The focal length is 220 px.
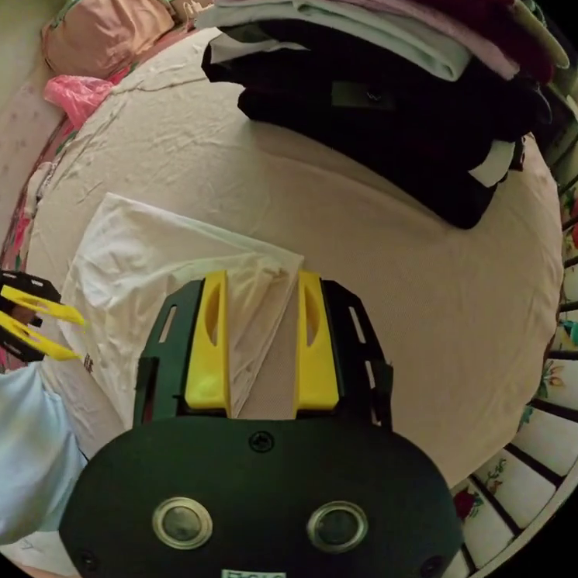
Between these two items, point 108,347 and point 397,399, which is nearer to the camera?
point 397,399

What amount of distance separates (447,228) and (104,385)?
1.475ft

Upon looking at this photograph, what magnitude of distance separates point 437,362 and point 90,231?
501mm

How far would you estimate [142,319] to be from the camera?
21.5 centimetres

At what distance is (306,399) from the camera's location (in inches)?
2.51

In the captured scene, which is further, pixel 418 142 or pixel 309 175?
pixel 309 175

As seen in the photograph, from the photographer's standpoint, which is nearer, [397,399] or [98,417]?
[397,399]

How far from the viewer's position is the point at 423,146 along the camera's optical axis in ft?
0.481

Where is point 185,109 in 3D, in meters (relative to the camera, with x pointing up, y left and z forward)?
(0.301, 0.164, 0.262)

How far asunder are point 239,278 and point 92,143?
1.886 feet

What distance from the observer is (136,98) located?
1.036ft

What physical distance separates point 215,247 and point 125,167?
0.862ft

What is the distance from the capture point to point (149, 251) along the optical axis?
0.227m

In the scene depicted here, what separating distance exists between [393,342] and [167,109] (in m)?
0.488

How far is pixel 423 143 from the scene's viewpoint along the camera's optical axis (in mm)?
145

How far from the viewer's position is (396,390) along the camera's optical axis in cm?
16.7

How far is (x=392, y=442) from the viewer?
0.157ft

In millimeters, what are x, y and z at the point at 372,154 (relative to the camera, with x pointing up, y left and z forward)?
(128, -84, 181)

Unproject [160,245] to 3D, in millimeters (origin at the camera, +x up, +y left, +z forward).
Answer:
(51, 151, 225)

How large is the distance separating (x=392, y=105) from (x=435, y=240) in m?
0.123

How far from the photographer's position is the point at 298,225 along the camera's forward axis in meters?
0.201
